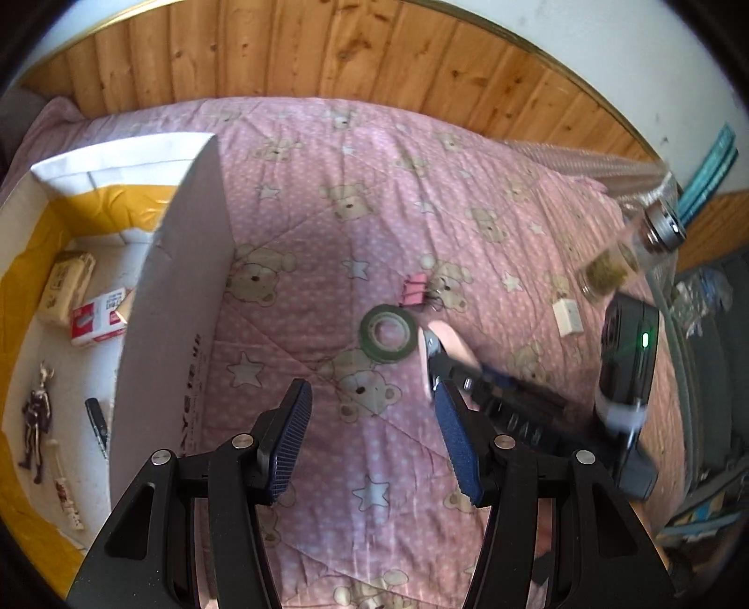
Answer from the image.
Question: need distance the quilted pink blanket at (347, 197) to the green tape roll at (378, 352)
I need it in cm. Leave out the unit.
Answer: 16.9

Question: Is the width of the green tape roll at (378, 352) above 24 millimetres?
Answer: yes

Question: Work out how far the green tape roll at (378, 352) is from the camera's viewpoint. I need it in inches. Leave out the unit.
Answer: 8.9

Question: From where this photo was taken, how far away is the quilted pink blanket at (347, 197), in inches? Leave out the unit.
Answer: 11.5

